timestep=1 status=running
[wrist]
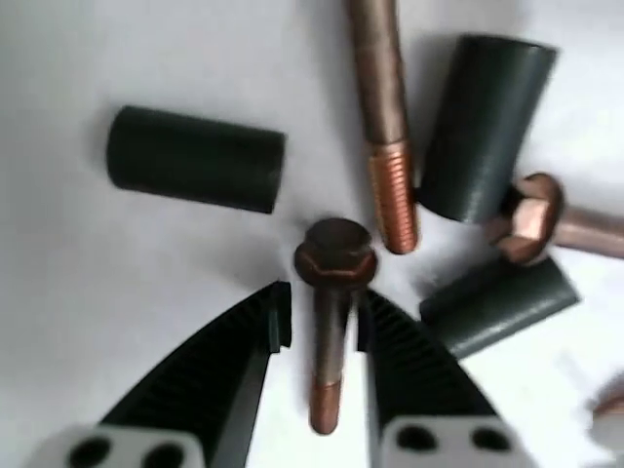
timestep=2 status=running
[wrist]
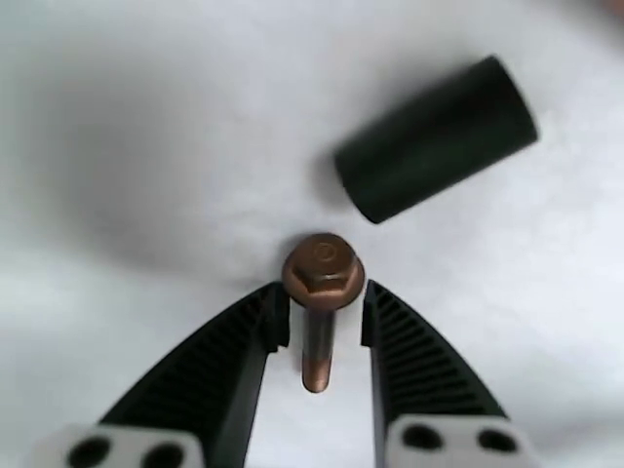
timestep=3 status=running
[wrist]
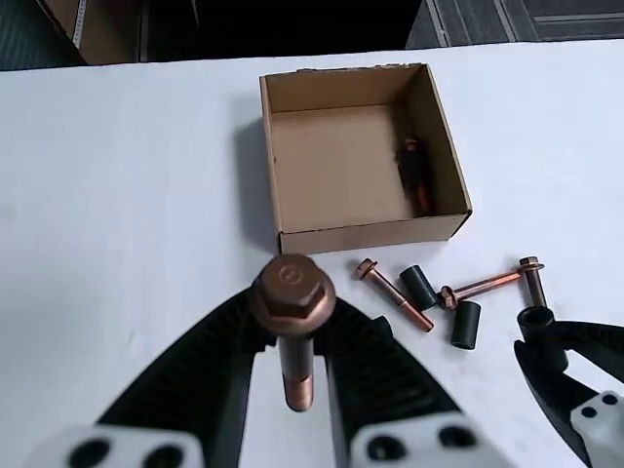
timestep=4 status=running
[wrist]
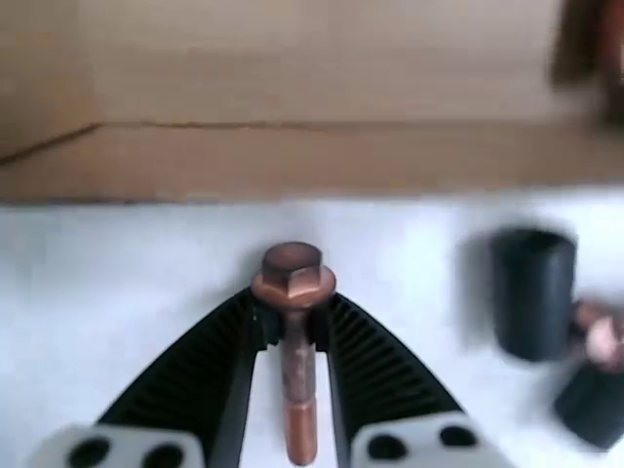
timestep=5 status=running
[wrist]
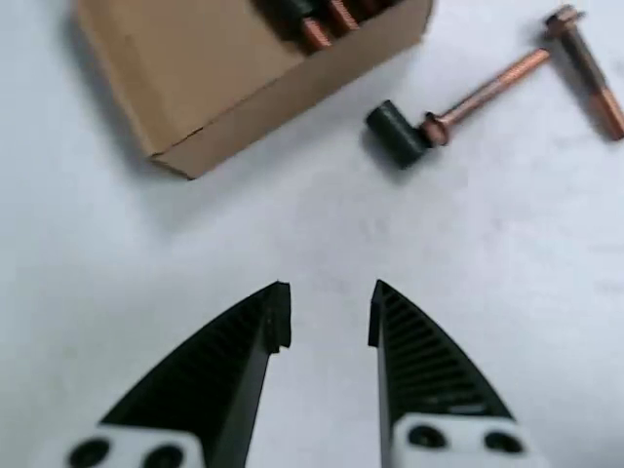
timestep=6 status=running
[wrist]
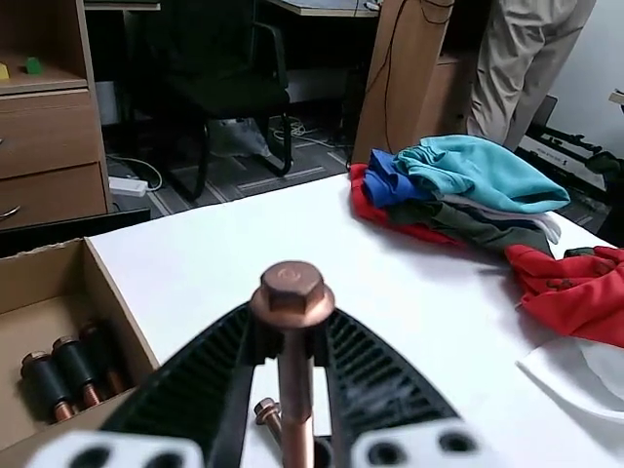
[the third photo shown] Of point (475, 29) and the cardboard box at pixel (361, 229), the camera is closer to the cardboard box at pixel (361, 229).
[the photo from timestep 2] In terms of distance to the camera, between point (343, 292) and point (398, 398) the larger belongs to point (343, 292).
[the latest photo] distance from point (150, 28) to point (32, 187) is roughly 69.3 cm
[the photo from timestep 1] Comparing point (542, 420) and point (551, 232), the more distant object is point (542, 420).
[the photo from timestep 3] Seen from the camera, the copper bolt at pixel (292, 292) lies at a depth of 10.4 cm.
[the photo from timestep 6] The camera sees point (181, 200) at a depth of 149.8 cm.
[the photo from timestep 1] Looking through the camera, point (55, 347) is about 16.3 cm away.
